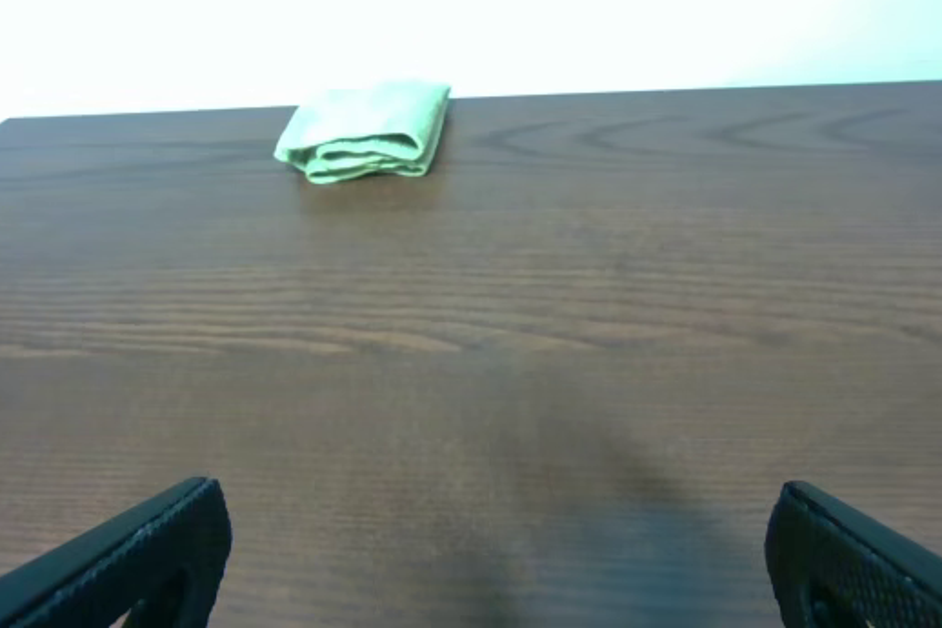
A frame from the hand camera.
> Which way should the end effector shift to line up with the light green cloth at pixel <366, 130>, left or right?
left
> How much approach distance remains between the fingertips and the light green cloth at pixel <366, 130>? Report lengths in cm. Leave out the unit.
39.7
